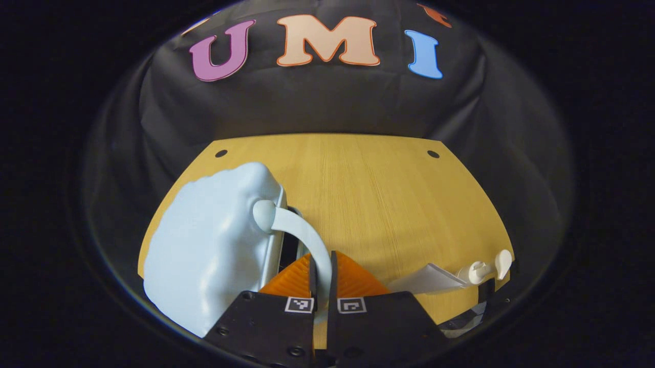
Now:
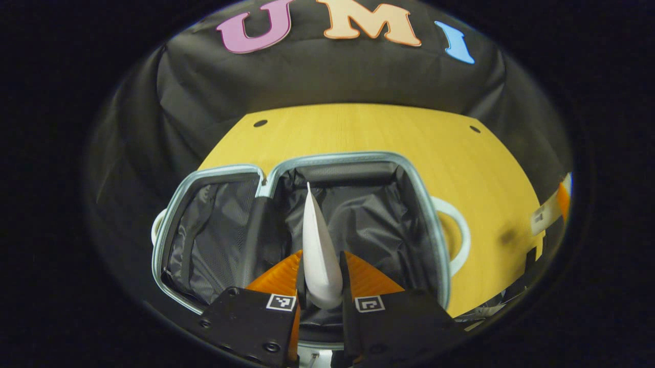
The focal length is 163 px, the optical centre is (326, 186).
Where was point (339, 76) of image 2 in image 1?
[289, 105]
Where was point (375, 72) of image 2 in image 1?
[327, 99]
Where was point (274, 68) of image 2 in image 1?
[232, 99]
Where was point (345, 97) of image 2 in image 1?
[298, 126]
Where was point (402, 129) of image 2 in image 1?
[341, 164]
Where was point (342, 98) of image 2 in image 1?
[294, 128]
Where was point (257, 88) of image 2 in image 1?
[219, 117]
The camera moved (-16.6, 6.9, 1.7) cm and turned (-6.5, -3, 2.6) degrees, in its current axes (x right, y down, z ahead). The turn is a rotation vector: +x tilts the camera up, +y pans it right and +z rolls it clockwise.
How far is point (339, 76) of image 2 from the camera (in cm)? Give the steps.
Match in image 1: (289, 105)
Lens distortion: too large to triangulate
Estimated depth ≈ 46.0 cm
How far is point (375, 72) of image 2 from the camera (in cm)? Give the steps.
Match in image 1: (327, 99)
Lens distortion: too large to triangulate
Estimated depth ≈ 43.2 cm
